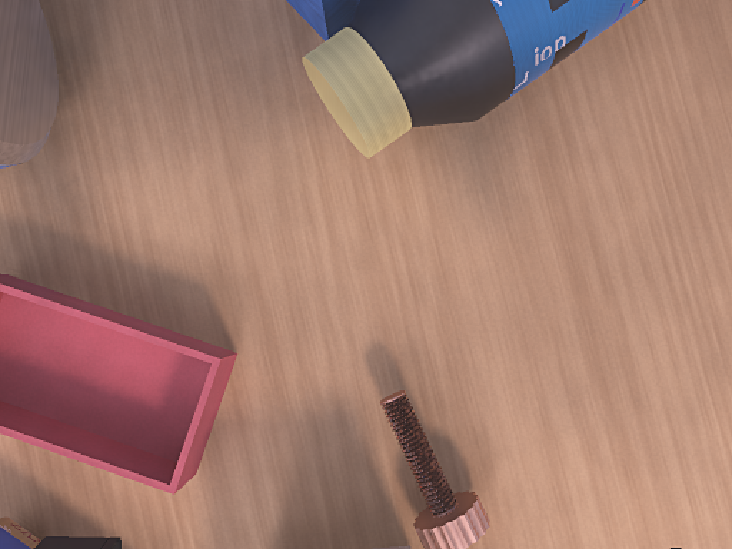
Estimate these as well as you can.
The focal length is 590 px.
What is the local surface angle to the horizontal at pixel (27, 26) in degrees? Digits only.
90
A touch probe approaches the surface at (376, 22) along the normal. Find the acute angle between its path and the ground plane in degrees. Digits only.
54
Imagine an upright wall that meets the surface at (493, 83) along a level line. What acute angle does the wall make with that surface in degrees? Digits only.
28
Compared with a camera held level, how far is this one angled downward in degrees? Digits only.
87
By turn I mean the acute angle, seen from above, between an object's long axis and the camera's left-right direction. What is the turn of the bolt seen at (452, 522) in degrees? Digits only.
65
